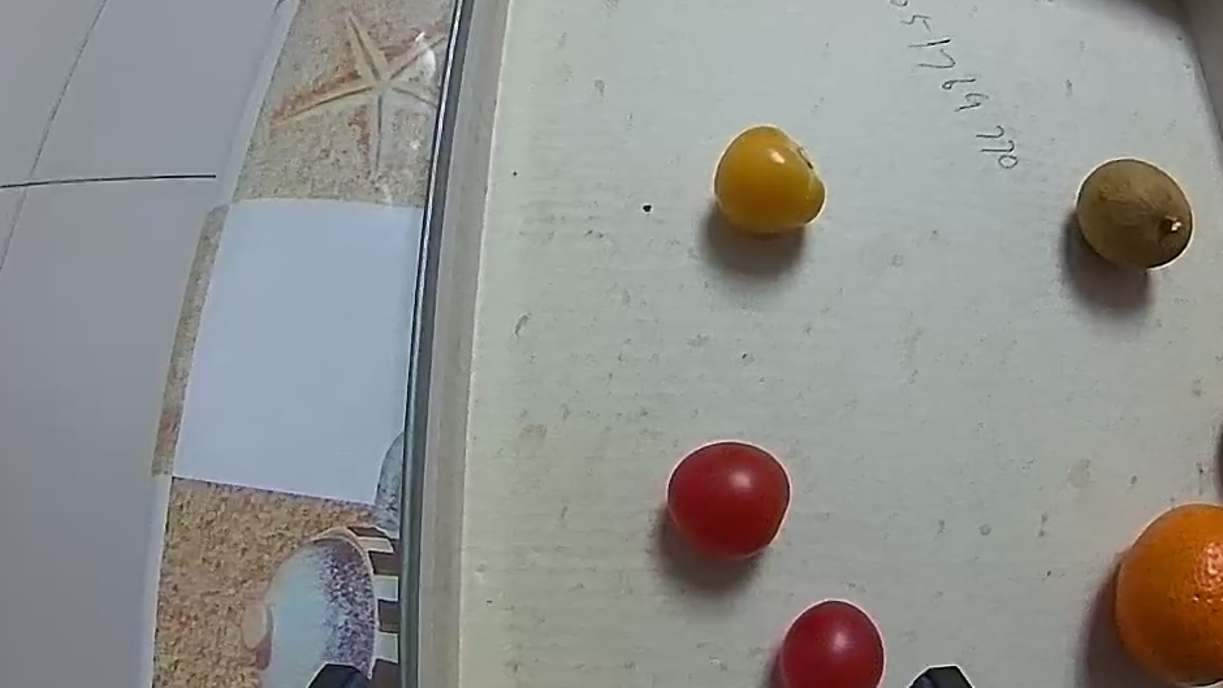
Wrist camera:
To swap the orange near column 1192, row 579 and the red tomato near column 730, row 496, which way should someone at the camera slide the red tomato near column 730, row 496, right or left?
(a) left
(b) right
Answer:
(b)
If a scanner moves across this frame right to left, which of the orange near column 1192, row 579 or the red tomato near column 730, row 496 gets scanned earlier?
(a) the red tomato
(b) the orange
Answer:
(b)
